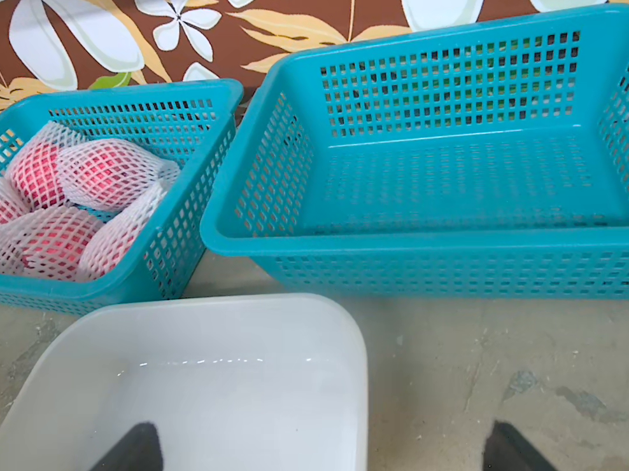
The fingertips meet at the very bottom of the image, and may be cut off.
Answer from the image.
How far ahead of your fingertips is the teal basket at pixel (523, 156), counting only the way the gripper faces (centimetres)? 34.1 cm
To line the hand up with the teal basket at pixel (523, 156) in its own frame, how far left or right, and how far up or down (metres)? right: 0.199 m, down: 0.063 m
